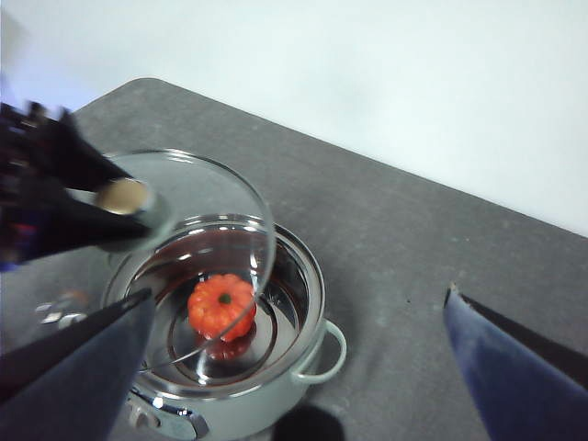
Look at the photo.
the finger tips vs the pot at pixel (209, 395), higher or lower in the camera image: Higher.
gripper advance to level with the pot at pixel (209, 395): 176 mm.
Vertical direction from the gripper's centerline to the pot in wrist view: Down.
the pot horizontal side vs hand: Left.
